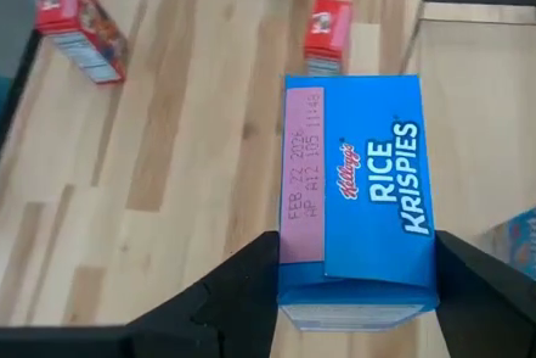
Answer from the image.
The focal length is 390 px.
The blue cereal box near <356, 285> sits 1.5 cm from the gripper's fingertips.
